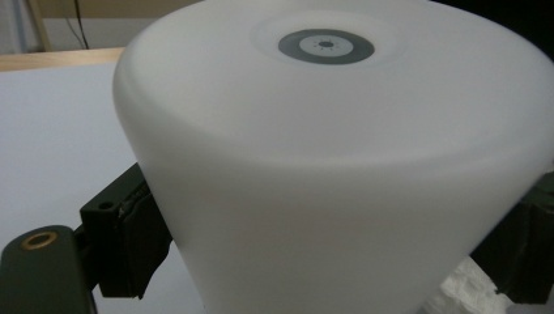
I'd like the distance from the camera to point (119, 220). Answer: 6.7 cm
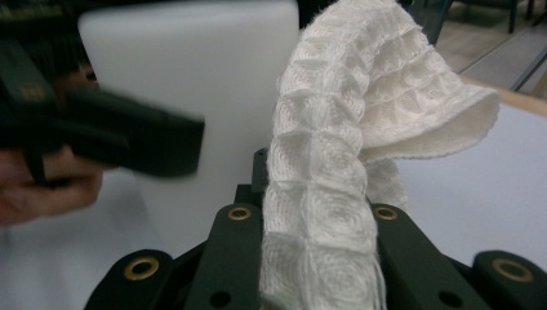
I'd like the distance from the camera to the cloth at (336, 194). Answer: 6.7 cm
